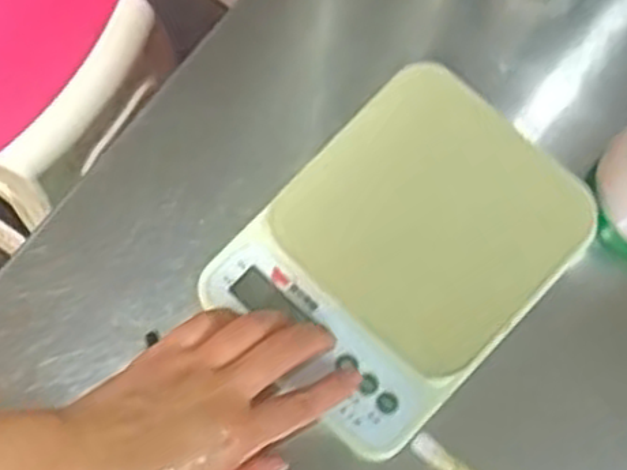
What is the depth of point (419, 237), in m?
0.500
